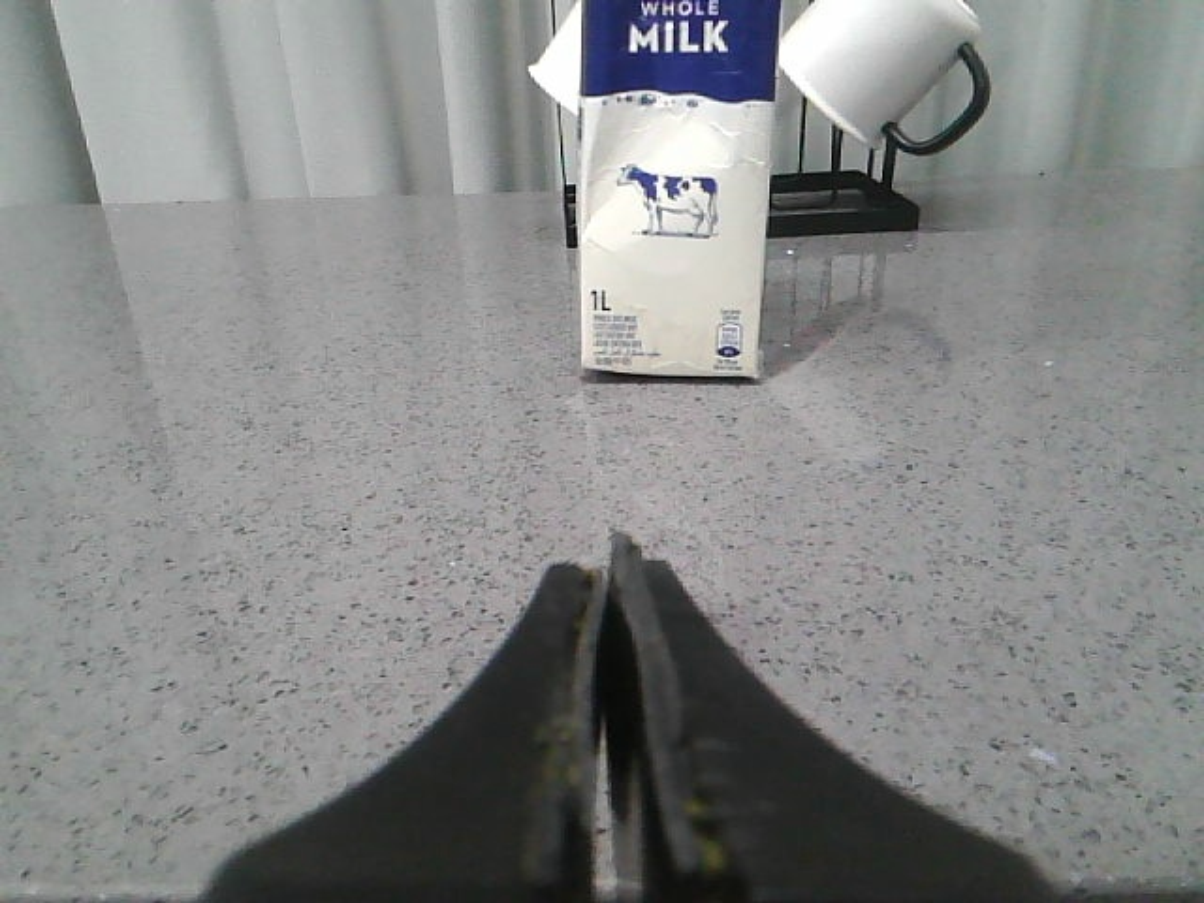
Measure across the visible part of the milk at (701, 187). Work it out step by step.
Real size ≈ 7.1 cm
Edges: (579, 183), (769, 190)
Size in the image = sqrt((769 - 579)^2 + (190 - 183)^2) = 190 px
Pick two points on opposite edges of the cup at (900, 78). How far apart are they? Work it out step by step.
Real size ≈ 11.0 cm
Edges: (791, 78), (988, 78)
Size in the image = 988 - 791 = 197 px
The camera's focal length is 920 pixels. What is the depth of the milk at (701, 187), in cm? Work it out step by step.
Depth = focal length * real size / size in the image = 920 * 7.1 / 190 = 34.4 cm
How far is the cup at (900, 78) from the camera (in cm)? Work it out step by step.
Depth = focal length * real size / size in the image = 920 * 11.0 / 197 = 51.4 cm
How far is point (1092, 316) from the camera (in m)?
0.437
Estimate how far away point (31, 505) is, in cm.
31.2
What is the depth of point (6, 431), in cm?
36.6
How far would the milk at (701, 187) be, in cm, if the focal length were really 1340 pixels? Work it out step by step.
Depth = focal length * real size / size in the image = 1340 * 7.1 / 190 = 50.1 cm
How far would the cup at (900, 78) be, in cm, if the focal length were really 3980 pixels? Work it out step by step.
Depth = focal length * real size / size in the image = 3980 * 11.0 / 197 = 222.2 cm
